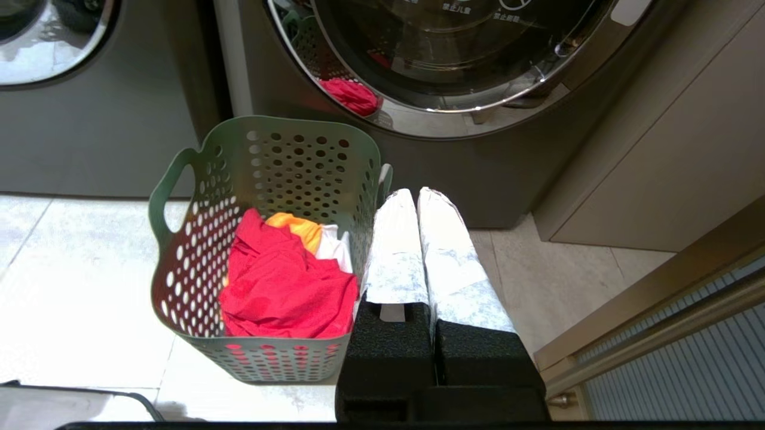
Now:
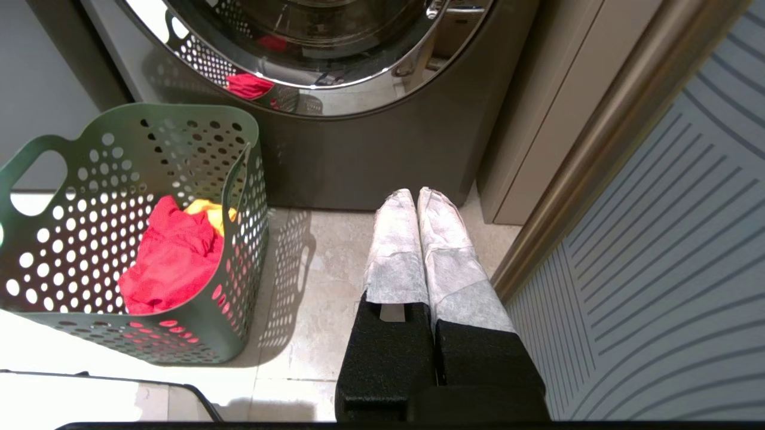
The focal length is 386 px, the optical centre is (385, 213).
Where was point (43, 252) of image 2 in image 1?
[179, 270]
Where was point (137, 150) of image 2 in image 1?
[237, 162]
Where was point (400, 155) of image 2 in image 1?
[486, 177]
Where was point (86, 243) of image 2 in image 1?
[200, 260]
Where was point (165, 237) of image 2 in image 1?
[259, 252]
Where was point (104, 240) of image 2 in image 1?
[209, 255]
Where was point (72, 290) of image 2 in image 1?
[192, 309]
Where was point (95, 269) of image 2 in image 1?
[204, 286]
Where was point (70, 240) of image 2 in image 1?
[193, 257]
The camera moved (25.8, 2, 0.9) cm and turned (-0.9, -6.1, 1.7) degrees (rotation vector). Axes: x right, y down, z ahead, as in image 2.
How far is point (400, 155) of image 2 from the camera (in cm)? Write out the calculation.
Same point in image 1: (486, 177)
Lens distortion: small
Corrected for the turn = (486, 177) rotated by (0.9, 6.1, -1.7) degrees = (530, 166)
Disparity in x = 530 − 400 = 130 px
Pixels from centre = 530 − 385 = 145 px
Depth = (focal length × move right − pixels from centre × move ahead) / disparity = (386 × 25.8 − 145 × 0.9) / 130 = (9958.8 − 130.5) / 130 = 9828.3 / 130 = 75.6 cm
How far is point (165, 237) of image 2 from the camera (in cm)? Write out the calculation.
Same point in image 1: (259, 252)
Lens distortion: small
Corrected for the turn = (259, 252) rotated by (0.9, 6.1, -1.7) degrees = (304, 248)
Disparity in x = 304 − 165 = 139 px
Pixels from centre = 304 − 385 = -81 px
Depth = (focal length × move right − pixels from centre × move ahead) / disparity = (386 × 25.8 − (-81) × 0.9) / 139 = (9958.8 − (-72.9)) / 139 = 10031.7 / 139 = 72.2 cm
